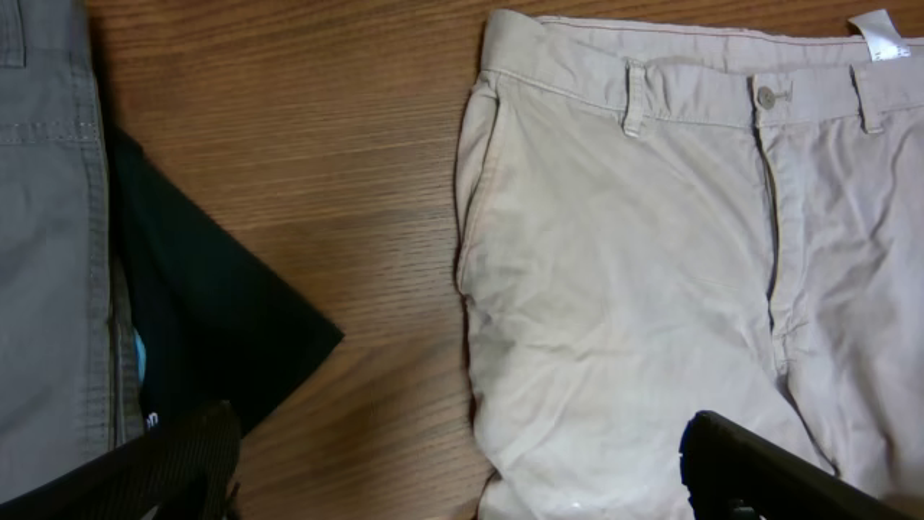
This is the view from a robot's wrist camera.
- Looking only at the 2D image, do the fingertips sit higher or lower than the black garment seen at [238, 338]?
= lower
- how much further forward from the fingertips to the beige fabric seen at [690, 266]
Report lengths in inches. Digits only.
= 9.5
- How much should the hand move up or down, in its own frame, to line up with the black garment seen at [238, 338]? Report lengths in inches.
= 4.1 down
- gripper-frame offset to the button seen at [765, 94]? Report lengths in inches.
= 9.2 right, 1.2 up, 12.3 forward
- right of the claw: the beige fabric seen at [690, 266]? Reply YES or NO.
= YES
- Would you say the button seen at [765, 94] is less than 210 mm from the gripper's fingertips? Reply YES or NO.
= NO
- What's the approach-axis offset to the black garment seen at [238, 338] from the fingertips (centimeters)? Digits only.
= 17.8
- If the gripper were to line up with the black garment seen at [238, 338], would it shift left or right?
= left
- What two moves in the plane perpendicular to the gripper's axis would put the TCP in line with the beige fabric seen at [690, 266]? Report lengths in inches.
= 6.7 right, 3.3 down
